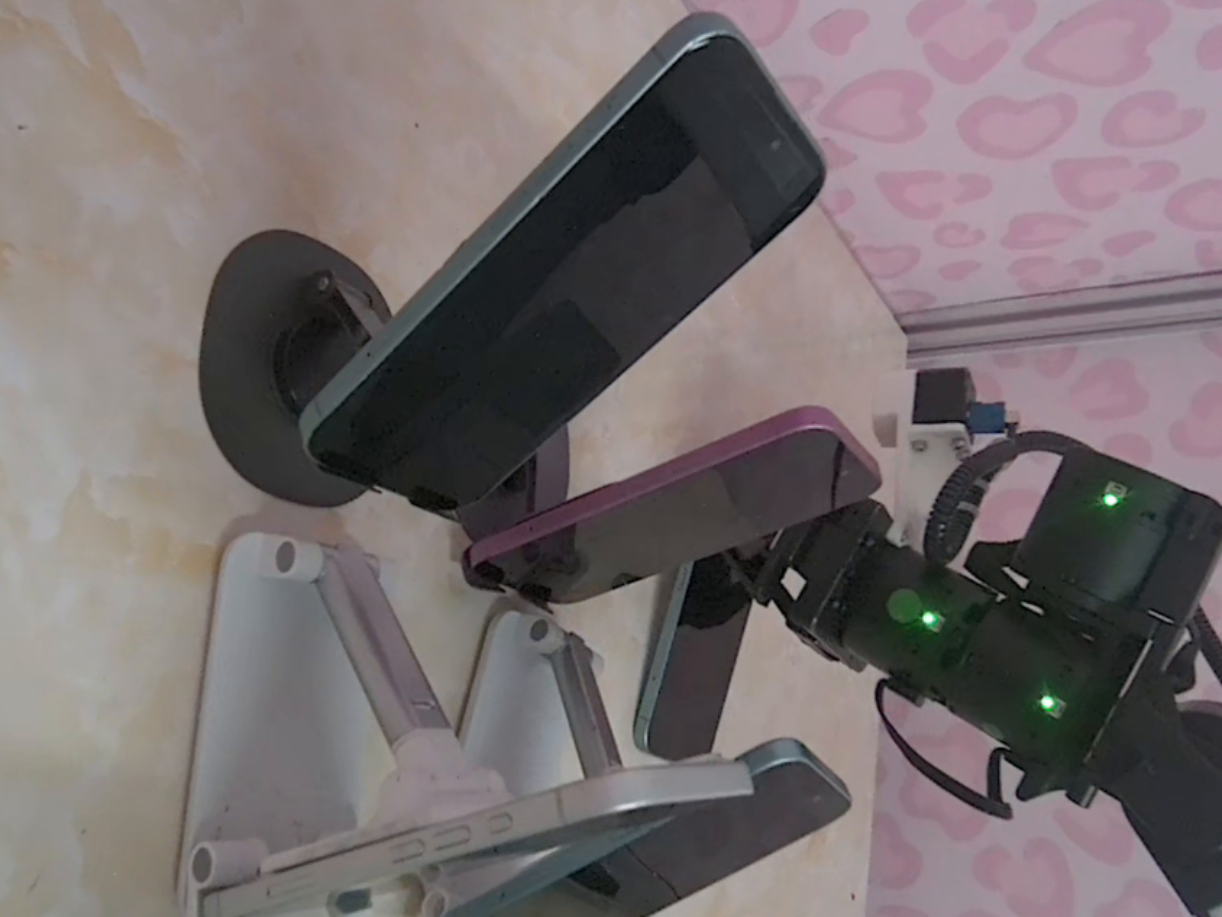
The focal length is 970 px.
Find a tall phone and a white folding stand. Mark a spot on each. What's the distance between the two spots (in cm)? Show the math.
Tall phone: pixel (691, 167), depth ~ 23.5 cm
White folding stand: pixel (382, 830), depth ~ 23.7 cm
Offset across the image ~ 16.8 cm
Depth offset = 23.7 - 23.5 = 0.2 cm
Total distance = sqrt(offset across the image**2 + depth offset**2) = sqrt(16.8**2 + 0.2**2) = 16.8 cm
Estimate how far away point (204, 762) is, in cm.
28.7
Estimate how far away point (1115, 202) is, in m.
0.710
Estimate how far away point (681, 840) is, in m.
0.331
